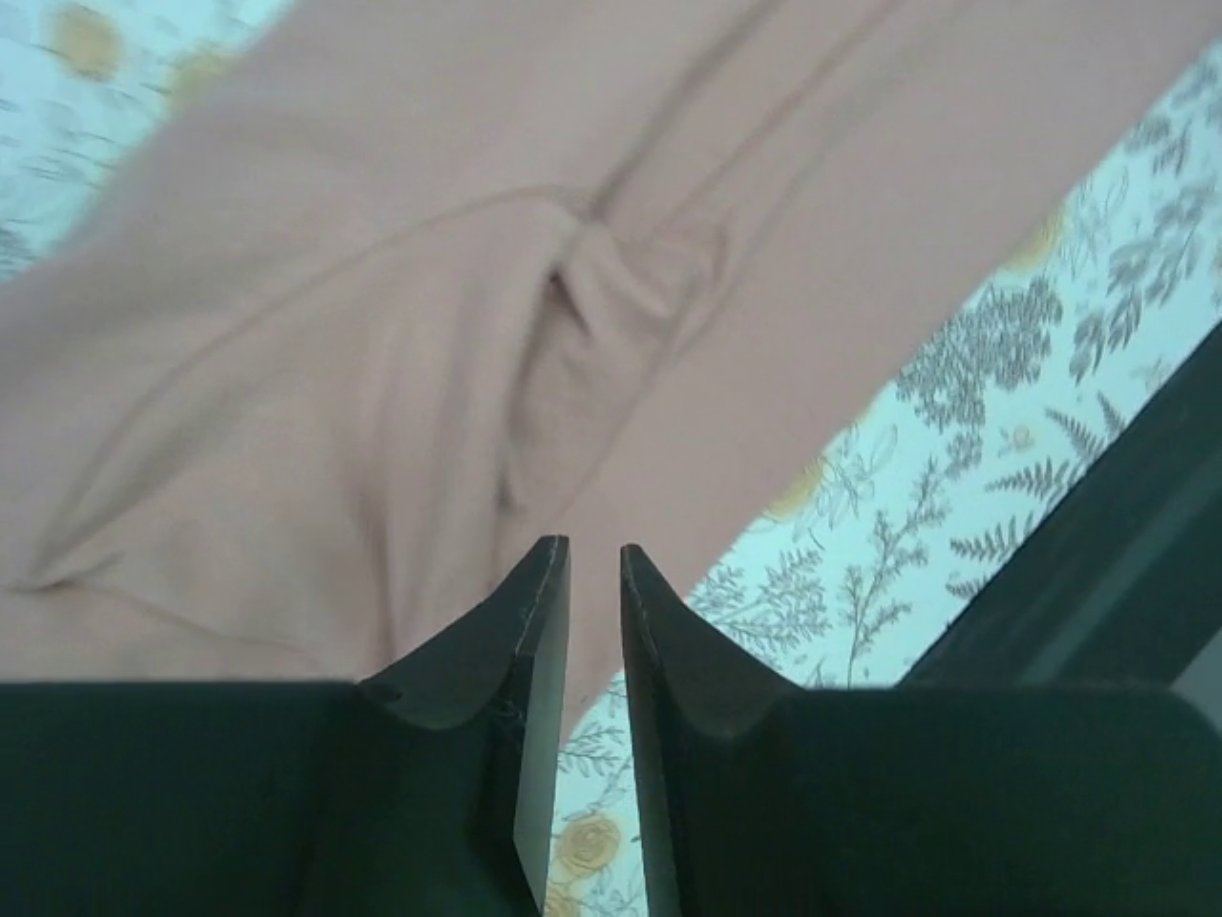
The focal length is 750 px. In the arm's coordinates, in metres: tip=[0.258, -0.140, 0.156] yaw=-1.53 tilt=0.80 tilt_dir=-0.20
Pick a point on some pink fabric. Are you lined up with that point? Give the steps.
Pink fabric: at (478, 277)
Spot straight below the gripper: (507, 474)
Gap right in the picture ≈ -0.010 m
Gap up in the picture ≈ 0.071 m
Picture right, in the arm's axes = (cos(yaw), sin(yaw)) = (cos(-1.53), sin(-1.53)) = (0.041, -0.999)
Picture up, in the arm's axes = (-sin(yaw), cos(yaw)) = (0.999, 0.041)
Move = gap right · picture right + gap up · picture up = -0.010 · (0.041, -0.999) + 0.071 · (0.999, 0.041) = (0.071, 0.013) m
New position = tip + move = (0.258, -0.140) + (0.071, 0.013) = (0.329, -0.127) m
Distance to move = √(0.071² + 0.013²) = 0.072 m
Lined up (within 0.02 m)? 0.072 ≥ 0.02, so no
